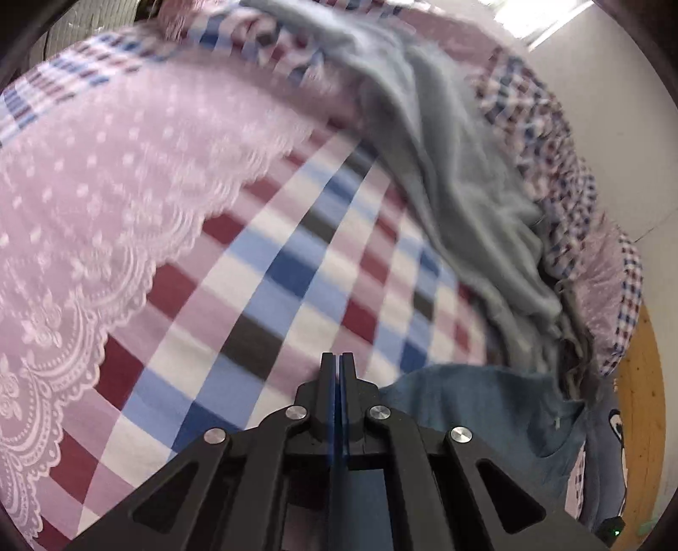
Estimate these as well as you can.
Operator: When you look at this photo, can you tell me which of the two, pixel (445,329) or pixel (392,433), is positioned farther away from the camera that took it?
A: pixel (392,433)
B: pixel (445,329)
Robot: B
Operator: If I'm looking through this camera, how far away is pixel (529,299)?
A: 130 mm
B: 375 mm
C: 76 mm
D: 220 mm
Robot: D
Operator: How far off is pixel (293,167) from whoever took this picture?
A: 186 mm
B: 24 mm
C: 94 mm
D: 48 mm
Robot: A
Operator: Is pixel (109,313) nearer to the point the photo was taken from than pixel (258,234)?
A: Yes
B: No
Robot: A
